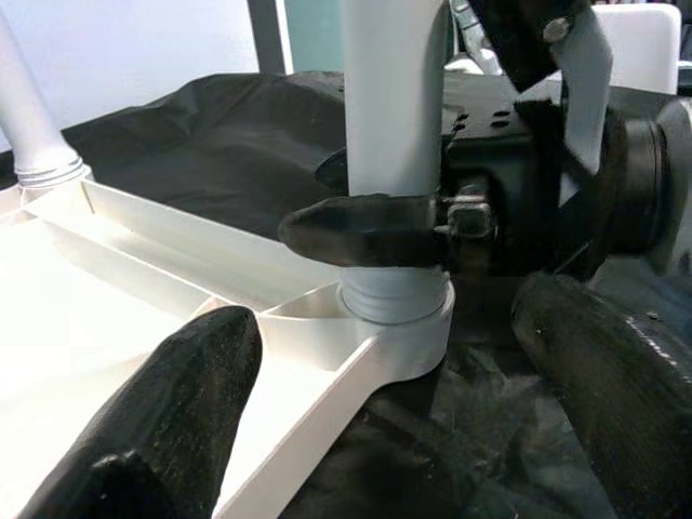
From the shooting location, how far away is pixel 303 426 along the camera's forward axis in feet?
0.484

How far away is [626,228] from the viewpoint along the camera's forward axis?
0.136 meters

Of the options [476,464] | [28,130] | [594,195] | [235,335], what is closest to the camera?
[235,335]

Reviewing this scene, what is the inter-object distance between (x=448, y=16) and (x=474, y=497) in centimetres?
16.3

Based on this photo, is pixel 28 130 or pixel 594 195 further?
pixel 28 130

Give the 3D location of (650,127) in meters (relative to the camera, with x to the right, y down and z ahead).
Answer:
(0.092, -0.040, 0.133)

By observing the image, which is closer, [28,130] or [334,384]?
[334,384]

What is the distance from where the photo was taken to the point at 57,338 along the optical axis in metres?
0.221

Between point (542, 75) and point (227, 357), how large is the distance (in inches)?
4.63

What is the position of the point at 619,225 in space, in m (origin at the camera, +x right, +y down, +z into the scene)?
(0.084, -0.010, 0.136)

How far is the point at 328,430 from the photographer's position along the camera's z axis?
164 millimetres

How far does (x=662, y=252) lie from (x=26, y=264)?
336 mm

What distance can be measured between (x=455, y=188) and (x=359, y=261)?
0.042 m

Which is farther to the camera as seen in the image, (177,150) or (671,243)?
(177,150)

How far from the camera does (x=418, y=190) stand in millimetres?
154

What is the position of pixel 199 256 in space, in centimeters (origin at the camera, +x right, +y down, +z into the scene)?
(-9.1, -0.1, 26.4)

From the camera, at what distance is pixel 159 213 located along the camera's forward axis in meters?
0.274

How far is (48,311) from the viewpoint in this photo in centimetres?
23.9

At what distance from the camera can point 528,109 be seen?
14.1 centimetres

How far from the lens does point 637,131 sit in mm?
133

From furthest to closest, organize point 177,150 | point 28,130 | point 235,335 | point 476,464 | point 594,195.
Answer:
1. point 177,150
2. point 28,130
3. point 476,464
4. point 594,195
5. point 235,335

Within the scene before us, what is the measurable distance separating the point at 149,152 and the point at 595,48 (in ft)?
1.322

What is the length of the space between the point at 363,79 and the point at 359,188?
0.125 ft
